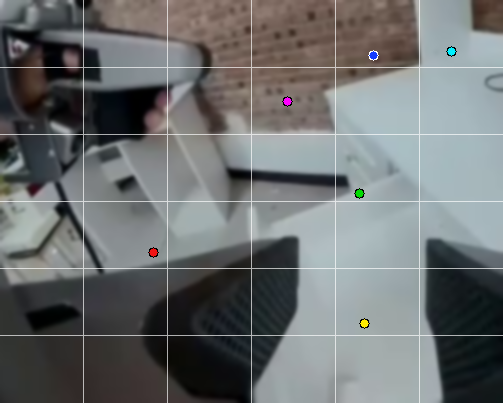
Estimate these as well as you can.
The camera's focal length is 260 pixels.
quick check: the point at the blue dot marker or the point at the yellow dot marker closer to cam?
point at the yellow dot marker
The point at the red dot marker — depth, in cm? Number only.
185.7
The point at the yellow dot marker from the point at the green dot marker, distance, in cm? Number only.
20.7
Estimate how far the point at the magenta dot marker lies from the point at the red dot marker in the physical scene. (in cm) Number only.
127.2
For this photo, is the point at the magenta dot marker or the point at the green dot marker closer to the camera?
point at the green dot marker
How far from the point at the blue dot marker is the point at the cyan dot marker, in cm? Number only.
39.3
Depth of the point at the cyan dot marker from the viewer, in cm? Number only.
62.3
